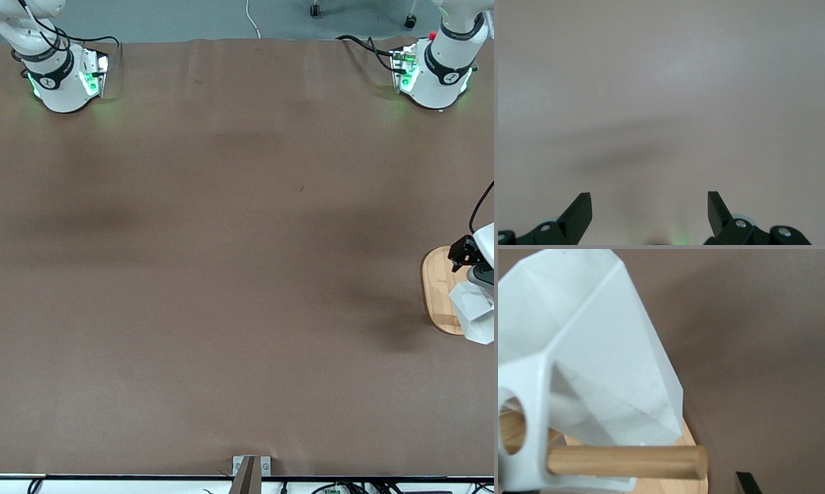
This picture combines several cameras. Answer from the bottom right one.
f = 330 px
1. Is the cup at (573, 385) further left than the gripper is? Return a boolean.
True
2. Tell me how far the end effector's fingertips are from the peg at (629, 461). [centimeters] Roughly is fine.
The gap from the gripper tips to the peg at (629, 461) is around 7 centimeters.
